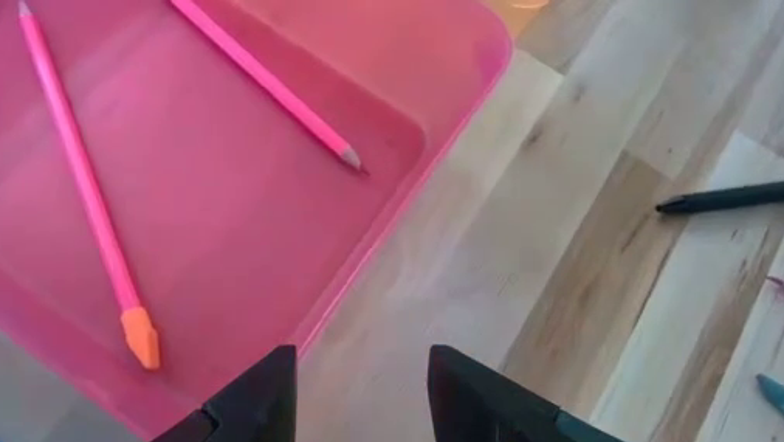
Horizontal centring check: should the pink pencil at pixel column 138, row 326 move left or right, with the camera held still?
right
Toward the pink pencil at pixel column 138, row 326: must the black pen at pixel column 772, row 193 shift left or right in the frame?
left
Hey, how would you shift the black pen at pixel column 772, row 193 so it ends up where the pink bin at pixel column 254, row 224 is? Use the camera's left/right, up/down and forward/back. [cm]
left 25.3, then down 1.8, then back 2.3
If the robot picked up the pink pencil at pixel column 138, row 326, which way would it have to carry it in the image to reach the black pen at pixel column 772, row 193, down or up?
up
